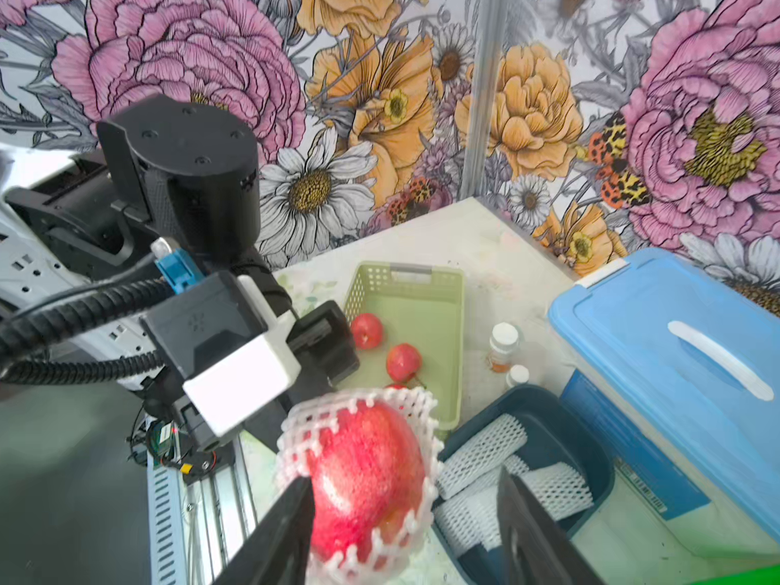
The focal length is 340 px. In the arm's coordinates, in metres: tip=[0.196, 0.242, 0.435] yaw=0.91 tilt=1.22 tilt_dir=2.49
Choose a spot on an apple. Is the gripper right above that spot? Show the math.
Apple: at (366, 477)
Spot straight below the gripper: (410, 532)
Gap right in the image ≈ -0.017 m
Gap up in the image ≈ 0.014 m
Image right, in the arm's axes = (cos(yaw), sin(yaw)) = (cos(0.91), sin(0.91)) = (0.614, 0.790)
Image up, in the arm's axes = (-sin(yaw), cos(yaw)) = (-0.790, 0.614)
Move = gap right · image right + gap up · image up = -0.017 · (0.614, 0.790) + 0.014 · (-0.790, 0.614) = (-0.021, -0.005) m
Goal = tip + move = (0.196, 0.242) + (-0.021, -0.005) = (0.175, 0.237) m
Length of the move = √((-0.021)² + (-0.005)²) = 0.022 m
Lined up (within 0.02 m)? 0.022 ≥ 0.02, so no
